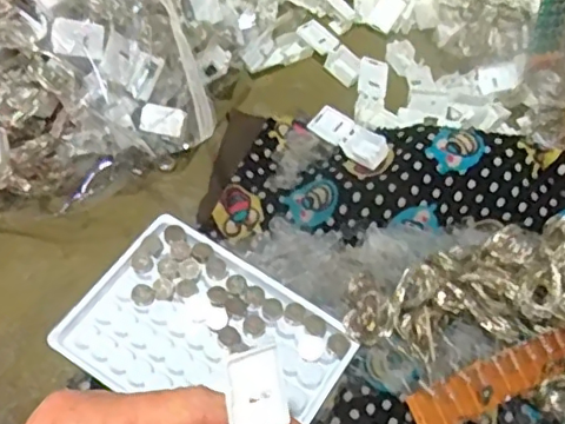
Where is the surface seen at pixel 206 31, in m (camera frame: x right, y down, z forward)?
(-0.047, -0.113, 0.419)

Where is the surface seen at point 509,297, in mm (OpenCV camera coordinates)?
(115, 43, 343)

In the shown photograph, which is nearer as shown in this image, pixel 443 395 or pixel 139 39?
pixel 443 395

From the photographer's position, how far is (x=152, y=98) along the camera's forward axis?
0.396 m

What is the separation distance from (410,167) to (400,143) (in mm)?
20

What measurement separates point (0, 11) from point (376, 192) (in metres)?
0.233

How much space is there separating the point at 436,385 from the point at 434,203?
0.357 feet

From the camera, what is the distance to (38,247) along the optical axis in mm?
375

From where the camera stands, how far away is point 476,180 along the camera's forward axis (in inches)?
15.22

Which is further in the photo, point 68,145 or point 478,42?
point 478,42

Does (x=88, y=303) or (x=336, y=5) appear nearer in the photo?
(x=88, y=303)

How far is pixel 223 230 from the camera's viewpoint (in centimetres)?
37.8

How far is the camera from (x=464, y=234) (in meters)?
0.393

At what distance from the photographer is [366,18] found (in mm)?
514

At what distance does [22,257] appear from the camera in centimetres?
37.0

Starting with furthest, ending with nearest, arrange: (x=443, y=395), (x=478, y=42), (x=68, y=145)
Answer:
(x=478, y=42) → (x=68, y=145) → (x=443, y=395)

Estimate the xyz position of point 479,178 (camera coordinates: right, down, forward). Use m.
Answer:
(0.113, -0.019, 0.387)

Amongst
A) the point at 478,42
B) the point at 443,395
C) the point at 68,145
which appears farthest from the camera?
the point at 478,42

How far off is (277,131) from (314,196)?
59mm

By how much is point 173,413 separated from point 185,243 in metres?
0.163

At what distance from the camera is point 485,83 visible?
0.472 m

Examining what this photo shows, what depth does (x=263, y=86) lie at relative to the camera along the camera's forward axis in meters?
0.470

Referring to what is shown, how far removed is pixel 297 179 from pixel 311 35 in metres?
0.128
